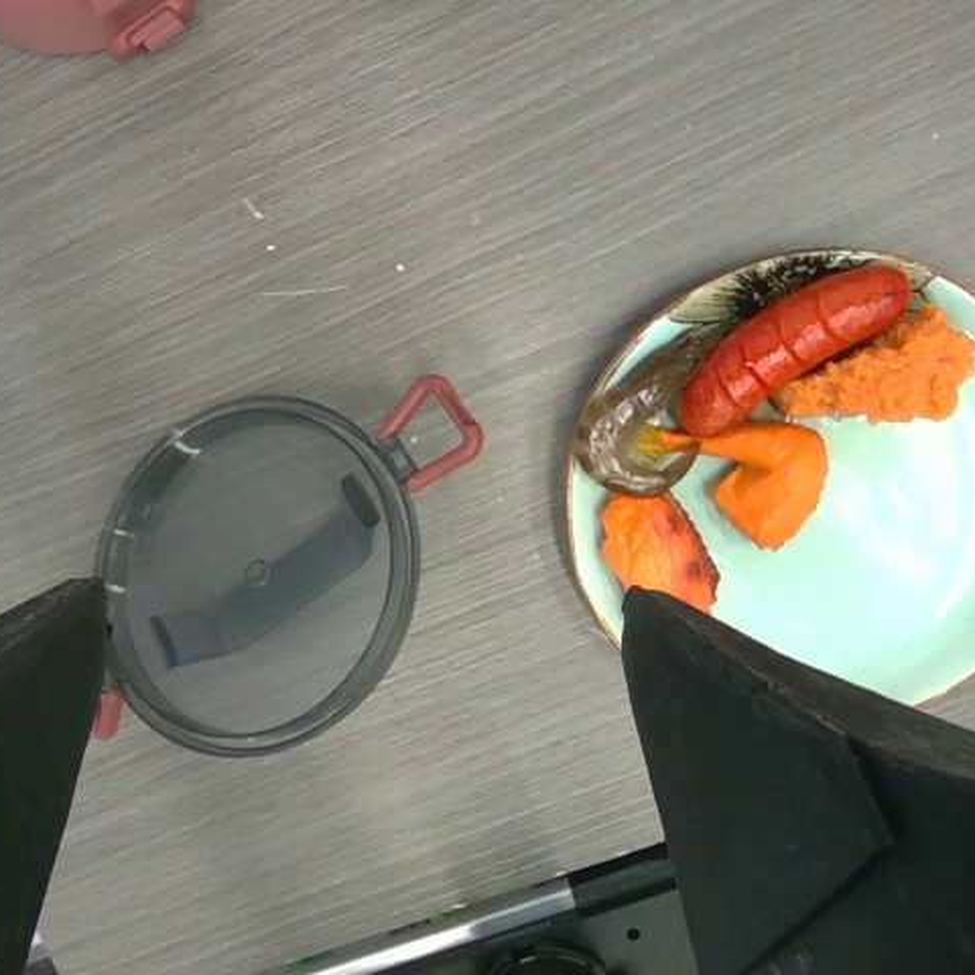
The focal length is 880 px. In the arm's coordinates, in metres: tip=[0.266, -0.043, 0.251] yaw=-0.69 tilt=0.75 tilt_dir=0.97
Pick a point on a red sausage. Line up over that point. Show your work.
Red sausage: at (829, 315)
Where the gripper would land: (410, 479)
Gap right in the picture ≈ 0.154 m
Gap up in the picture ≈ 0.061 m
Picture right, in the arm's axes = (cos(yaw), sin(yaw)) = (cos(-0.69), sin(-0.69)) = (0.771, -0.637)
Picture up, in the arm's axes = (-sin(yaw), cos(yaw)) = (0.637, 0.771)
Move = gap right × picture right + gap up × picture up = 0.154 × (0.771, -0.637) + 0.061 × (0.637, 0.771) = (0.158, -0.051) m
Target = tip + move = (0.266, -0.043) + (0.158, -0.051) = (0.424, -0.094) m
Length of the move = √(0.158² + (-0.051)²) = 0.166 m
Lined up already (within 0.02 m)? 0.166 ≥ 0.02, so no
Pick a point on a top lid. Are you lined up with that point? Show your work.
Top lid: at (261, 537)
Where the gripper would land: (410, 479)
Gap right in the picture ≈ -0.069 m
Gap up in the picture ≈ -0.032 m
Picture right, in the arm's axes = (cos(yaw), sin(yaw)) = (cos(-0.69), sin(-0.69)) = (0.771, -0.637)
Picture up, in the arm's axes = (-sin(yaw), cos(yaw)) = (0.637, 0.771)
Move = gap right × picture right + gap up × picture up = -0.069 × (0.771, -0.637) + (-0.032) × (0.637, 0.771) = (-0.074, 0.019) m
Target = tip + move = (0.266, -0.043) + (-0.074, 0.019) = (0.192, -0.024) m
Length of the move = √((-0.074)² + 0.019²) = 0.076 m
Lined up (within 0.02 m)? 0.076 ≥ 0.02, so no
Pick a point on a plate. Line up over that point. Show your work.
Plate: at (900, 590)
Where the gripper would land: (410, 479)
Gap right in the picture ≈ 0.206 m
Gap up in the picture ≈ -0.050 m
Picture right, in the arm's axes = (cos(yaw), sin(yaw)) = (cos(-0.69), sin(-0.69)) = (0.771, -0.637)
Picture up, in the arm's axes = (-sin(yaw), cos(yaw)) = (0.637, 0.771)
Move = gap right × picture right + gap up × picture up = 0.206 × (0.771, -0.637) + (-0.050) × (0.637, 0.771) = (0.127, -0.170) m
Target = tip + move = (0.266, -0.043) + (0.127, -0.170) = (0.393, -0.213) m
Length of the move = √(0.127² + (-0.170)²) = 0.212 m
Lined up already (within 0.02 m)? 0.212 ≥ 0.02, so no
